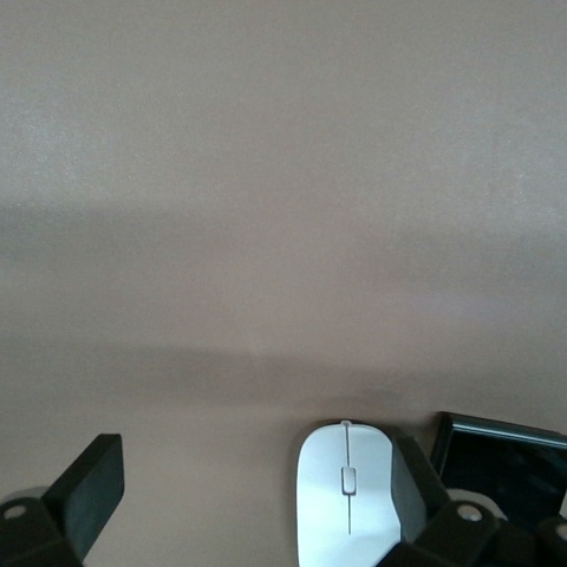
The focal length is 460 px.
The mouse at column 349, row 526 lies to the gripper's right.
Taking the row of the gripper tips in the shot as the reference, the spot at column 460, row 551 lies below it.
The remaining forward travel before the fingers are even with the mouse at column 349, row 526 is 75 millimeters.
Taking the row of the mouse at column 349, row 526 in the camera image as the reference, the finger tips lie above it.
